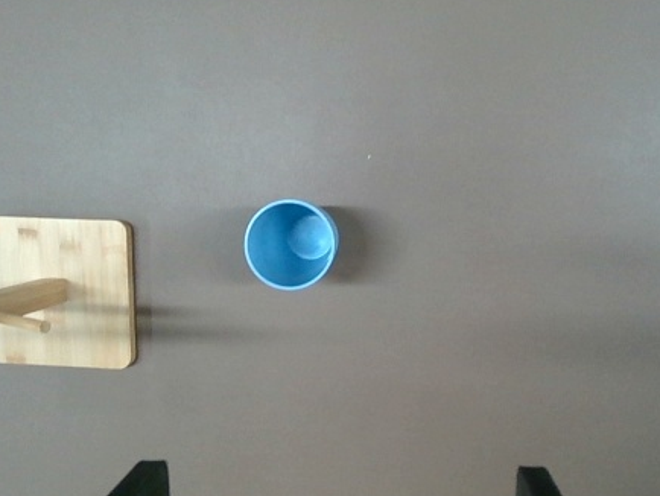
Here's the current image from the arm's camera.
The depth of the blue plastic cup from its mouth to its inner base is 92 millimeters.
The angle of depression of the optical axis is 80°.
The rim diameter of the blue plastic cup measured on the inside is 74 millimeters.
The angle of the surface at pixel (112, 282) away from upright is 89°.
